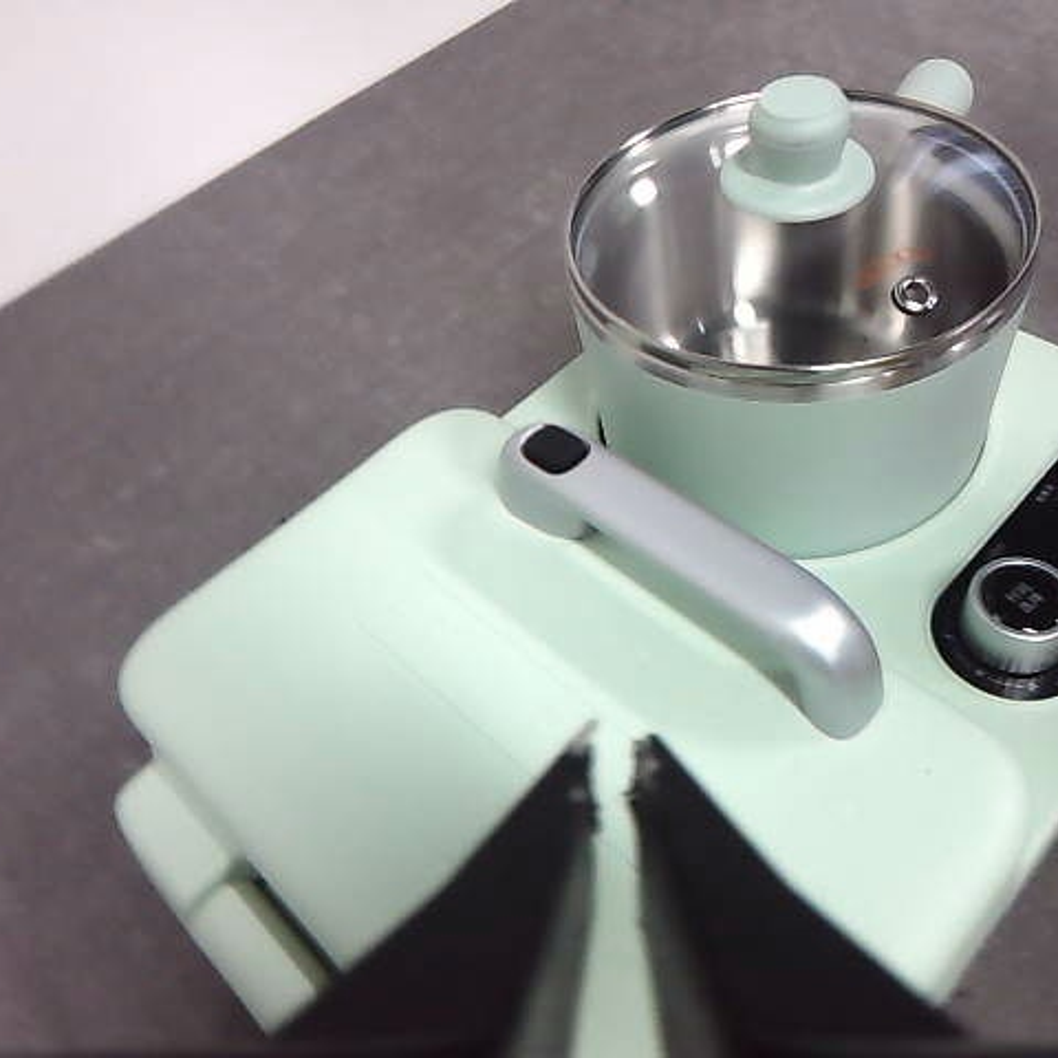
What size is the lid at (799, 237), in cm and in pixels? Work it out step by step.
True size ≈ 15.3 cm
Endpoints: (569, 274), (1037, 201)
Size in pixels = √((1037 − 569)² + (274 − 201)²) = 474 px
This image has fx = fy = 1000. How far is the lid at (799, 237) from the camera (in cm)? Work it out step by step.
Distance from the camera = focal length × true size / size in pixels = 1000 × 15.3 / 474 = 32.3 cm
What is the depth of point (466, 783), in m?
0.290
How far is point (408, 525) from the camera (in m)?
0.353
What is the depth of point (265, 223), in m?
0.638
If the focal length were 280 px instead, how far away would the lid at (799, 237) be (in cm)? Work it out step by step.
Distance from the camera = focal length × true size / size in pixels = 280 × 15.3 / 474 = 9.0 cm
